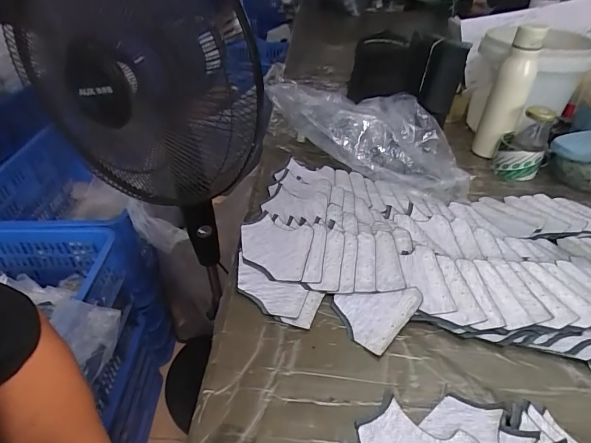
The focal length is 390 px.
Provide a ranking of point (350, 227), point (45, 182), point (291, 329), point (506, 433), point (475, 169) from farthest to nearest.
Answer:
point (45, 182) > point (475, 169) > point (350, 227) > point (291, 329) > point (506, 433)

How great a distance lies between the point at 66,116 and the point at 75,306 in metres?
0.309

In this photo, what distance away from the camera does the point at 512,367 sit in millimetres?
427

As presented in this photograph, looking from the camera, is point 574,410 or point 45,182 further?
point 45,182

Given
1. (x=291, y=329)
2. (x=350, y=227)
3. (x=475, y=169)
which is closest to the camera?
(x=291, y=329)

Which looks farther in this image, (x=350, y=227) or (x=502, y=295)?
(x=350, y=227)

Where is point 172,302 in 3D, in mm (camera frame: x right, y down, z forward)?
(-356, 233, 1129)

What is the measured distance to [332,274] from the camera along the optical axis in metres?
0.505

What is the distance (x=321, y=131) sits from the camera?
629mm

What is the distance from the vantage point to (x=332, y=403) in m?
0.386

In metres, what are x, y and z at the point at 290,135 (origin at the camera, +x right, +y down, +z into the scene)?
(-0.012, -0.188, 0.849)

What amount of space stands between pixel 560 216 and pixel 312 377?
1.662ft

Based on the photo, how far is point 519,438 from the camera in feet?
1.150

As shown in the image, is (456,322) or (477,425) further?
(456,322)

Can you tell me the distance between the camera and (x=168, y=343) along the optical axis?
1.255 meters

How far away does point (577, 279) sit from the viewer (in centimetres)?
50.0

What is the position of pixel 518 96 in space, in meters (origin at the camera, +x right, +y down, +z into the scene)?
(0.410, -0.230, 0.721)

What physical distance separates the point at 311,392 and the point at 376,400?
6.6 centimetres

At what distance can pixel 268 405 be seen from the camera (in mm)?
379

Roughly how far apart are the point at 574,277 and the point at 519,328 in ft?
0.420

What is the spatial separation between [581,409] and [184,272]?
2.802ft

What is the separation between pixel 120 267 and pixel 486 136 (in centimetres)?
86.7

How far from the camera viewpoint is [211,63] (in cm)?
62.8
